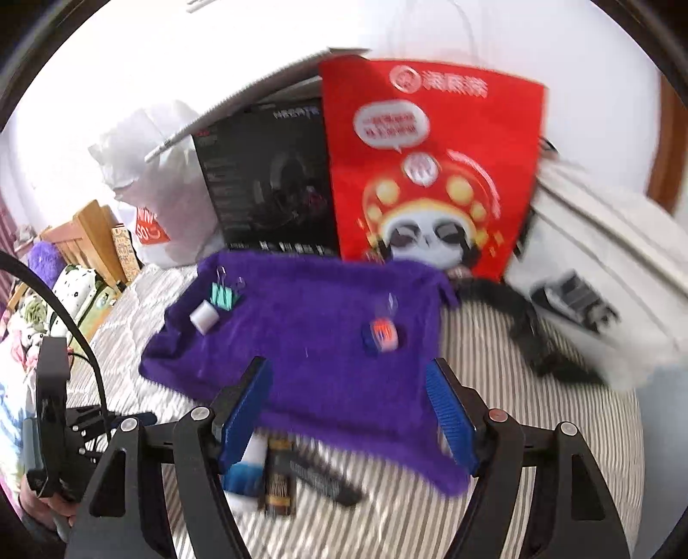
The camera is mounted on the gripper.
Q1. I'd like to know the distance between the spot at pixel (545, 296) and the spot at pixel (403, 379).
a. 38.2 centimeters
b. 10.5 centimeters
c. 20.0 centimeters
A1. c

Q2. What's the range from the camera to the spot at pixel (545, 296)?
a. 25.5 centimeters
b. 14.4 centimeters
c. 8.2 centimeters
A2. a

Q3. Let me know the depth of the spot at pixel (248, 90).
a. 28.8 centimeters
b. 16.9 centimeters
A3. b

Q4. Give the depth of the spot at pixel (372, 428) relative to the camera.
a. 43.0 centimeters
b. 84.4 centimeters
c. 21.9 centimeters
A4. c

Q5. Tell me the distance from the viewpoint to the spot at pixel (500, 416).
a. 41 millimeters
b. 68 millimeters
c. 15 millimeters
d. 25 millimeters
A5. b

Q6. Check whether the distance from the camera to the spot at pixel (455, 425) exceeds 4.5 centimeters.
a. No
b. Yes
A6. b

